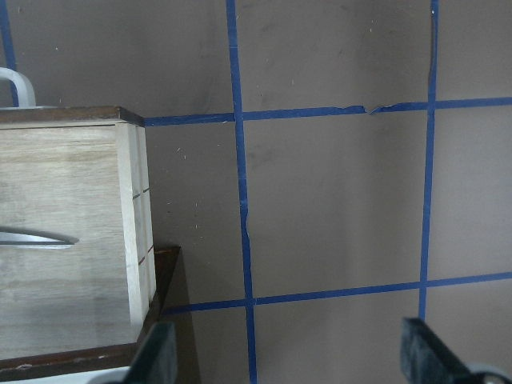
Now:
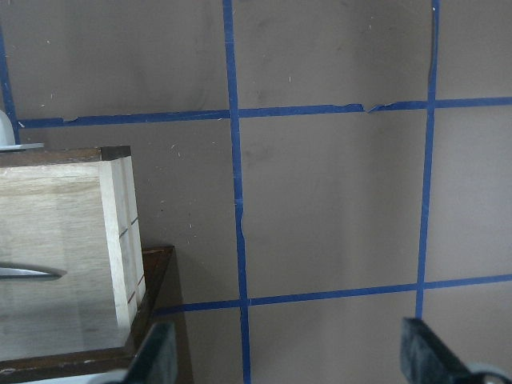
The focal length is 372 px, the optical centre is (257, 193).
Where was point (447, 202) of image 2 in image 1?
[448, 201]
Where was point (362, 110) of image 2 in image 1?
[364, 111]
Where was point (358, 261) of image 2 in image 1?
[361, 260]
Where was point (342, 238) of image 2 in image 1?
[345, 237]
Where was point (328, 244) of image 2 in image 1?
[331, 243]
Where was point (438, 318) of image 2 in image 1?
[441, 316]
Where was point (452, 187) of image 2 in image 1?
[453, 186]
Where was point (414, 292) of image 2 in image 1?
[417, 290]
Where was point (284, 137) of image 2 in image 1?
[287, 139]
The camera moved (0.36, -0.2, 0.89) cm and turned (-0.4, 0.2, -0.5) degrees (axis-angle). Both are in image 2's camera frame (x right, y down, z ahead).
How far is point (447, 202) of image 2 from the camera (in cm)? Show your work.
Match in image 1: (448, 201)
Lens distortion: small
Without the rotation = (448, 201) rotated by (0.4, -0.2, 0.5) degrees = (446, 200)
Parallax in y = 200 - 202 = -2 px, too small to triangulate
Depth by eye: about 47.9 cm
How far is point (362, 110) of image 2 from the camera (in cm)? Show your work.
Match in image 1: (364, 111)
Lens distortion: small
Without the rotation = (364, 111) rotated by (0.4, -0.2, 0.5) degrees = (363, 109)
Parallax in x = 363 - 362 = 1 px, too small to triangulate
Depth by eye: about 44.1 cm
